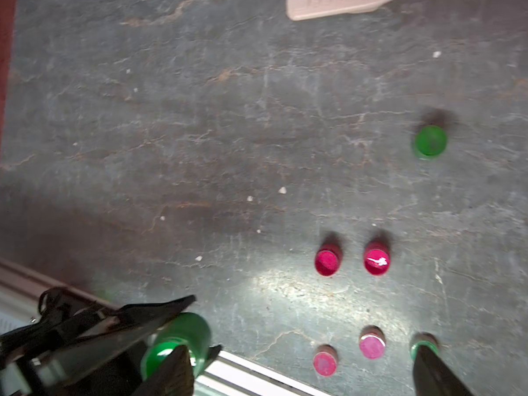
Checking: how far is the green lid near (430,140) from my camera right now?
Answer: About 12.6 inches
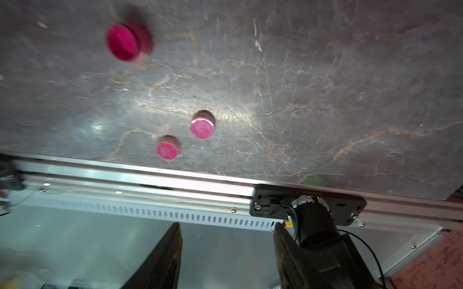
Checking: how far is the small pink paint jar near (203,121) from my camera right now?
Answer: About 8.5 inches
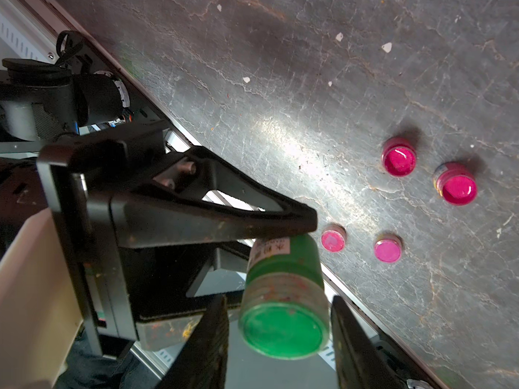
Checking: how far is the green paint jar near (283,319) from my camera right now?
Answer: About 3.4 inches
